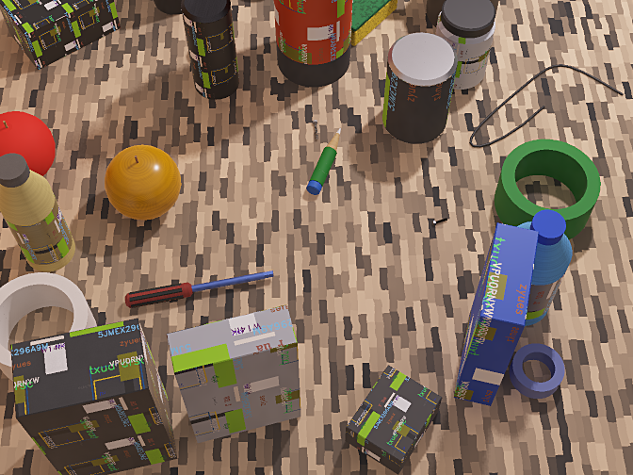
(1) From the viewpoint of this shot, is the point at x=281, y=70 under 2.7 m away? Answer yes or no.
Solution: Yes.
(2) Tell me the distance between the camera and the box seen at x=237, y=372. Answer in m. Digits only.
Solution: 0.783
(3) What's the spatial distance between the box seen at x=237, y=372 and the point at x=316, y=465? Answer in m. Digits only.
Solution: 0.157
(4) Which of the point at x=536, y=299 and the point at x=131, y=90 is at the greater distance from the camera?
Solution: point at x=131, y=90
(5) Determine the distance from the point at x=131, y=90 to the can seen at x=211, y=46. Answer in m. Digits only.
Solution: 0.141
(6) Can you tell how far the point at x=283, y=26 is from the camera? Answer in m. Digits only.
Solution: 1.055
